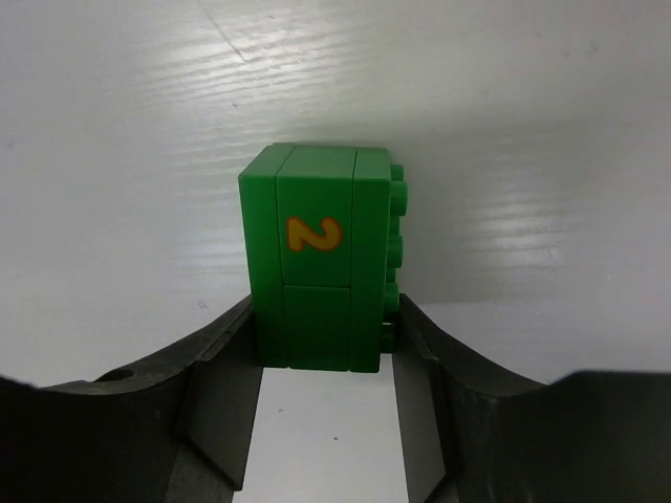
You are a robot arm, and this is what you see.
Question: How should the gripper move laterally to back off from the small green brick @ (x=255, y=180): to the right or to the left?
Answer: right

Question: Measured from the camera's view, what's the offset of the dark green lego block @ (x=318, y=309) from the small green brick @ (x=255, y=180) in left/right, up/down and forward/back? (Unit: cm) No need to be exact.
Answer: 1 right, then 3 down, then 2 forward

